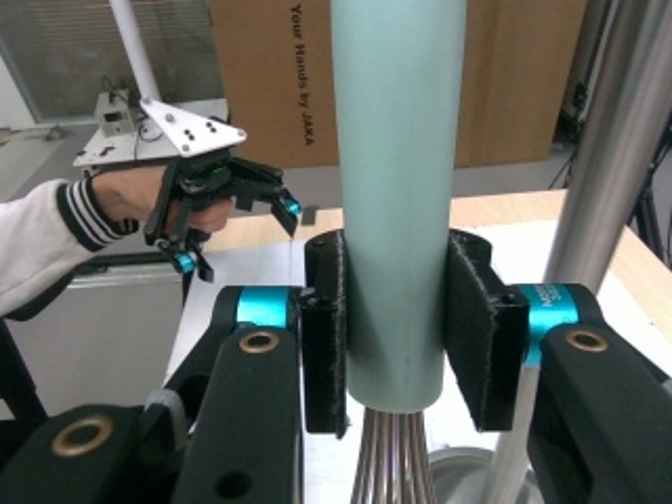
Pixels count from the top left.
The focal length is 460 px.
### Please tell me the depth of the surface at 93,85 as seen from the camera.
2.41 metres

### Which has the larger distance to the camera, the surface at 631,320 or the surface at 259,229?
The surface at 259,229

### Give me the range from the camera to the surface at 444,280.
0.10 metres

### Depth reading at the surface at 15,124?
2.54 metres

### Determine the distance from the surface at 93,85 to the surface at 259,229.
2.27 metres

